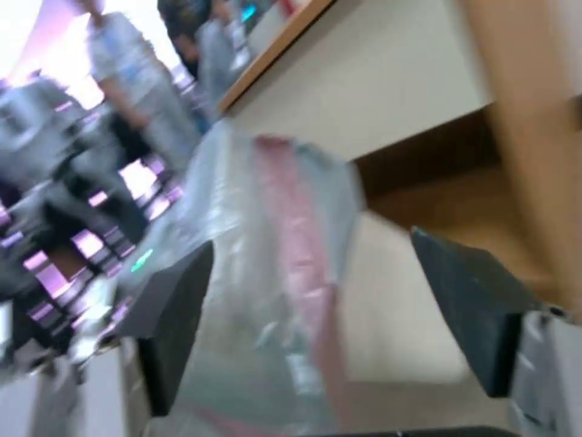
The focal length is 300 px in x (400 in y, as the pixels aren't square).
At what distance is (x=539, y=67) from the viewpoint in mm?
444

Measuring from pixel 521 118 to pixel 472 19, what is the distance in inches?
5.57

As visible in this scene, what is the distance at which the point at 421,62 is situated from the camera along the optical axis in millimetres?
322

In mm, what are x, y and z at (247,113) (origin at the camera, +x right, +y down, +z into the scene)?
(-78, -135, 497)

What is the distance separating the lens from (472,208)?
527mm

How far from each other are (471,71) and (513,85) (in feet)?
0.32

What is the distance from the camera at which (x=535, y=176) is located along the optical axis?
0.38m

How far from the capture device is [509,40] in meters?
0.36

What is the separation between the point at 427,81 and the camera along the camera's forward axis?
1.090ft

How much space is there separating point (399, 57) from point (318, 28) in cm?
9.8

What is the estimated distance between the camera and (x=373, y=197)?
2.445 feet

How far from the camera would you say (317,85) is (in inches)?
15.73

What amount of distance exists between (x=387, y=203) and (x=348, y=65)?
0.38 metres

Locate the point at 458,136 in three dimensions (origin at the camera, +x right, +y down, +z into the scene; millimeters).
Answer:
(370, -142, 660)

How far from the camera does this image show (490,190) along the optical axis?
523 mm

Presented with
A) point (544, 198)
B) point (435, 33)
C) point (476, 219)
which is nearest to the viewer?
point (435, 33)

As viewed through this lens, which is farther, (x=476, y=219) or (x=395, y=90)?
(x=476, y=219)

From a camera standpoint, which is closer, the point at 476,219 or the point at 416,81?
the point at 416,81

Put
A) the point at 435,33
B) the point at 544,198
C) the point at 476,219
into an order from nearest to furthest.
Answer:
the point at 435,33
the point at 544,198
the point at 476,219

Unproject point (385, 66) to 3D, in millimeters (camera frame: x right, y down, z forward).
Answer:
(108, -135, 343)

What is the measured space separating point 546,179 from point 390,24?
0.29 m

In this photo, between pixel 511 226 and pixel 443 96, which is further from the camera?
pixel 511 226

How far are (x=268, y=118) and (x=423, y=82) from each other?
239 mm
